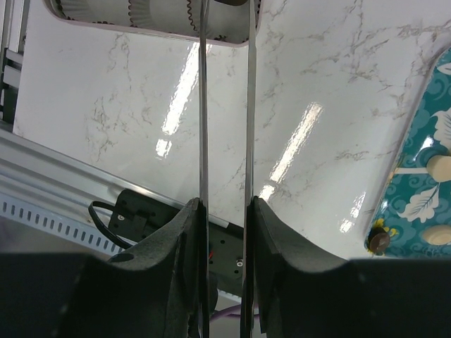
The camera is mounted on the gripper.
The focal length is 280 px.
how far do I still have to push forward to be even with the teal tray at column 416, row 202 110 mm
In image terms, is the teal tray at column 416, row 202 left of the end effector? nope
